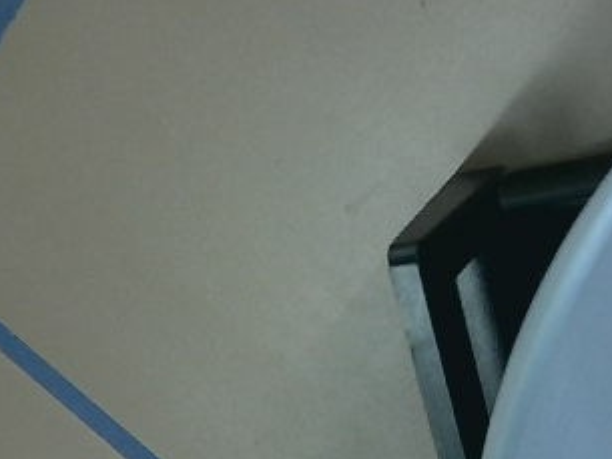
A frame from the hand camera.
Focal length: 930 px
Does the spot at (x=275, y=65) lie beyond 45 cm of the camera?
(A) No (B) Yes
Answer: (A)
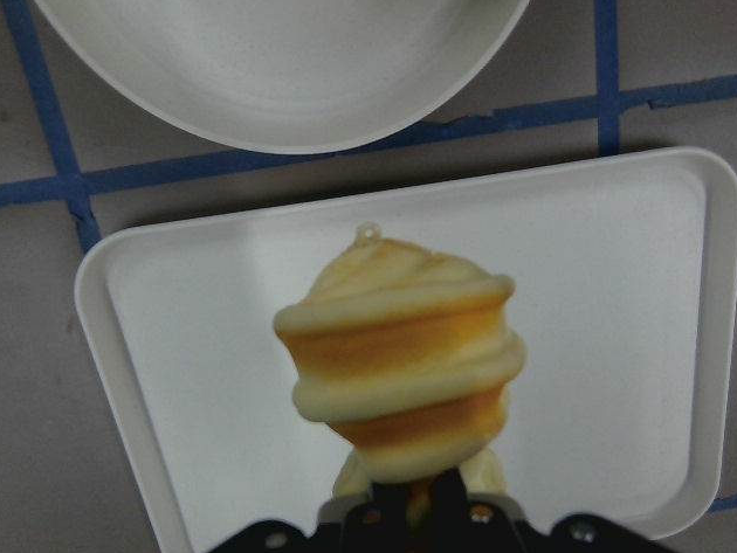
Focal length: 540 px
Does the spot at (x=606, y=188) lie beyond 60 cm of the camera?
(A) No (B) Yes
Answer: (A)
